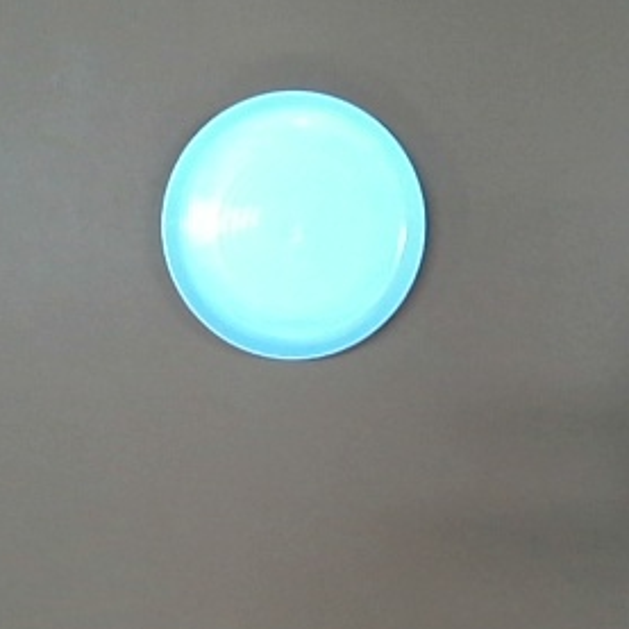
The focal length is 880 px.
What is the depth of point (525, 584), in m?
0.67
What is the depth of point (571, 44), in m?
0.61
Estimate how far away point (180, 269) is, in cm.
62.7
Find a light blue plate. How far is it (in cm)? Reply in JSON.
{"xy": [294, 221], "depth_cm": 62.8}
